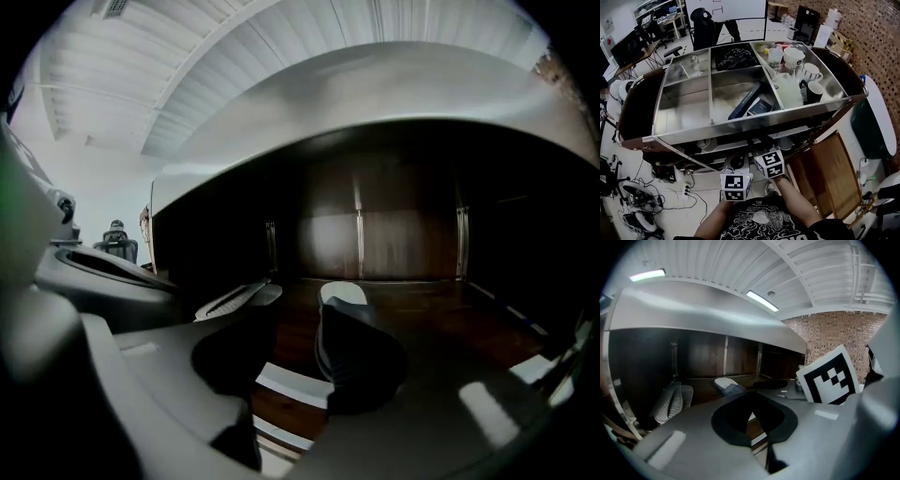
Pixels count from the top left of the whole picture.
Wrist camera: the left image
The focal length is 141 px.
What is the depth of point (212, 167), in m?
0.10
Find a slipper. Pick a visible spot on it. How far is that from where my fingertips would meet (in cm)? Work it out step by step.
Where the fingertips would meet: at (288, 304), depth ≈ 10.7 cm
Slipper: at (342, 293), depth ≈ 28.2 cm
Ahead = object depth - fingertip depth = 28.2 - 10.7 = 17.5 cm
Right of the fingertips ≈ 10.3 cm
Down from the fingertips ≈ 6.6 cm
Total distance = √(ahead² + right² + down²) = √(17.5² + 10.3² + 6.6²) = 21.4 cm
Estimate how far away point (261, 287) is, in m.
0.40
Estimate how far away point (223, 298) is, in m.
0.28
